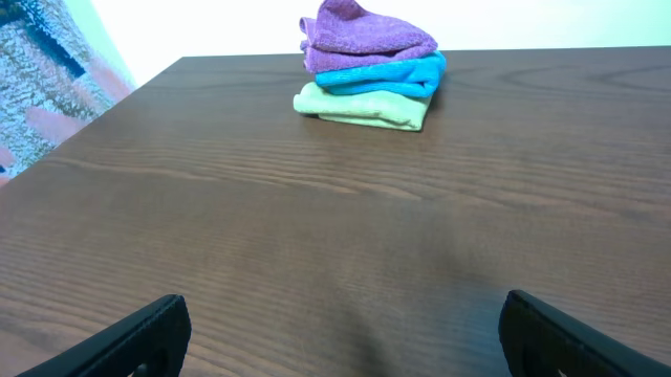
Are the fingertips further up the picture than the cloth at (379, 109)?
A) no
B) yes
A
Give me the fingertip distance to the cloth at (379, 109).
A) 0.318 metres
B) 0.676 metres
A
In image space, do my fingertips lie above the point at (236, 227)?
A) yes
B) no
B
